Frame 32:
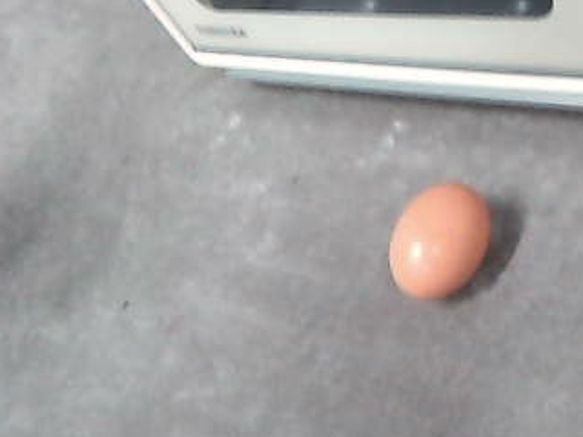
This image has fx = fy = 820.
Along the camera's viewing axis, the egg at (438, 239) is 358 mm out.
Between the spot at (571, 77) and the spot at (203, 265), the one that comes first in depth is the spot at (571, 77).
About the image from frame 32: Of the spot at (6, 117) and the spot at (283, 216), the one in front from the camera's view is the spot at (283, 216).
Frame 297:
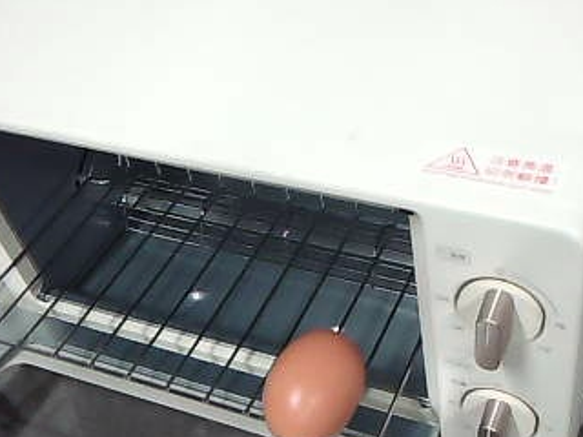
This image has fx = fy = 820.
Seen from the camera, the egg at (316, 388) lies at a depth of 357 mm.
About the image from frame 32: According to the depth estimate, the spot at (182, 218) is 509 mm from the camera.
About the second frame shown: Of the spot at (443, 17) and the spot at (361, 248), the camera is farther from the spot at (361, 248).
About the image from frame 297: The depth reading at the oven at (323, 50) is 381 mm.
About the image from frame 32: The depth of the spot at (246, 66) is 518 mm.
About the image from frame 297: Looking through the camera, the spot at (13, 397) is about 534 mm away.
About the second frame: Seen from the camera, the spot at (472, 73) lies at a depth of 350 mm.
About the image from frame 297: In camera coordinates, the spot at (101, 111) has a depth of 373 mm.
